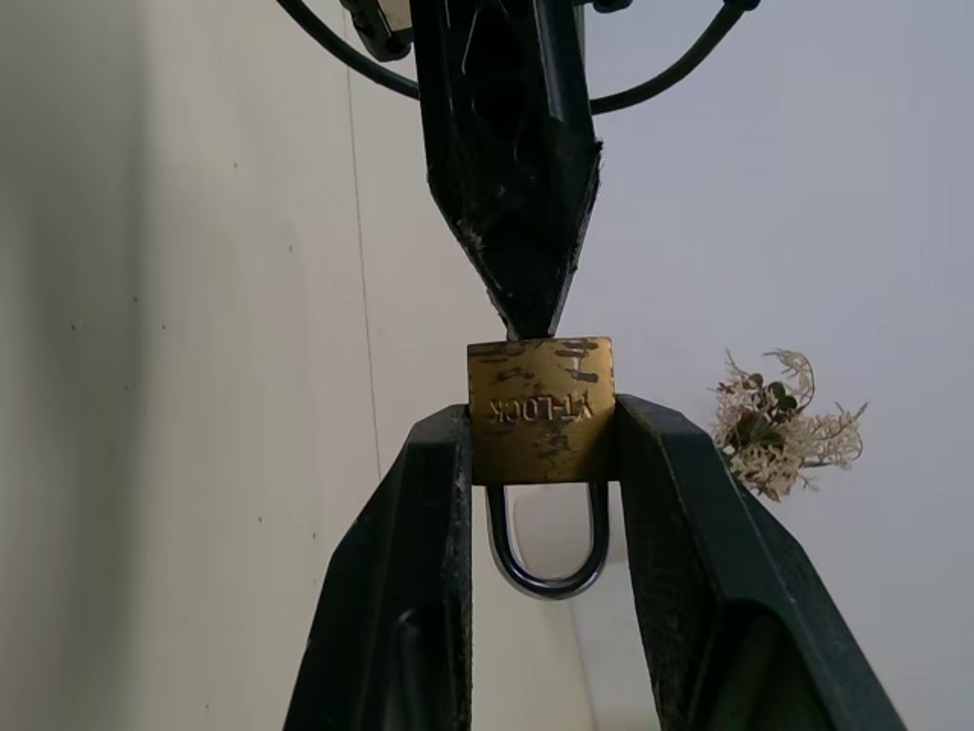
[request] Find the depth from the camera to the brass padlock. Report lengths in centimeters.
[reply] 10 centimetres
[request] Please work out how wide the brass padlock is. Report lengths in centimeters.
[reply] 2 centimetres
